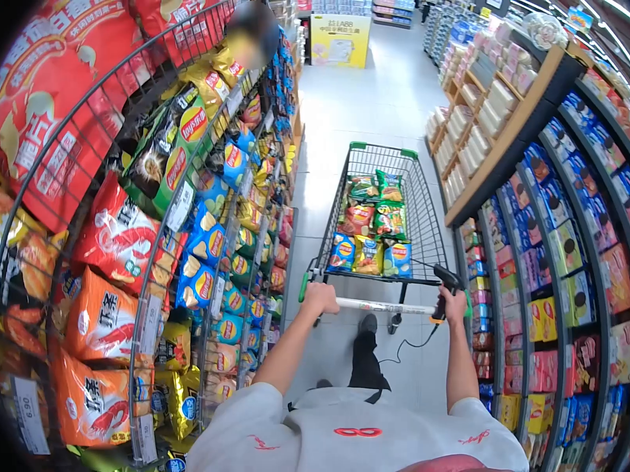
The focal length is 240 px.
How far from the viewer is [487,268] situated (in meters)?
1.347

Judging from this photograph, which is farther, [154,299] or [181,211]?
[181,211]

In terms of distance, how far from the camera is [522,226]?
0.974 m

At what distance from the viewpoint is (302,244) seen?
5.730 ft

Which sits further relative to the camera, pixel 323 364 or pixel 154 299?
pixel 323 364

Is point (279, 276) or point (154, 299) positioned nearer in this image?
point (154, 299)

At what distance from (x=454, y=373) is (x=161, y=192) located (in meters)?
0.700

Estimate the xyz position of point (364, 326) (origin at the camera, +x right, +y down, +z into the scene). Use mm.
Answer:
(306, 568, 1425)

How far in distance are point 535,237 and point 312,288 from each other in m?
1.158

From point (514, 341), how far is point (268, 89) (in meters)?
1.798

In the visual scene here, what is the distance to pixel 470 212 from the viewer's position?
1.525 meters

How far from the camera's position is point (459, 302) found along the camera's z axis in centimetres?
55.5

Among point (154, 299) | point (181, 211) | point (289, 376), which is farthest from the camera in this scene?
point (289, 376)

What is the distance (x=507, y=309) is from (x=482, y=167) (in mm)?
915

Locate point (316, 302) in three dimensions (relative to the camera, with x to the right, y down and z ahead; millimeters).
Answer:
(2, 159, 568)

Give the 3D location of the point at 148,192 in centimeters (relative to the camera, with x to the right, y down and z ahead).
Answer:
(-27.1, -7.0, 31.9)

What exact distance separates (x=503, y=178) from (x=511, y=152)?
21.5cm

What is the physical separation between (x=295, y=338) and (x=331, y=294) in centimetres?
18.8

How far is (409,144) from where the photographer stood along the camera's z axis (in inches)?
88.30

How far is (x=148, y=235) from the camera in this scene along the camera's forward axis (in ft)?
1.075

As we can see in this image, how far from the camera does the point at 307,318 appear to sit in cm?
51.2

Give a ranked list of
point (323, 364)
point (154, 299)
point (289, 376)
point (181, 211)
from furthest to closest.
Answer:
point (323, 364)
point (289, 376)
point (181, 211)
point (154, 299)

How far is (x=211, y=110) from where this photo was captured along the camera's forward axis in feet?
1.628
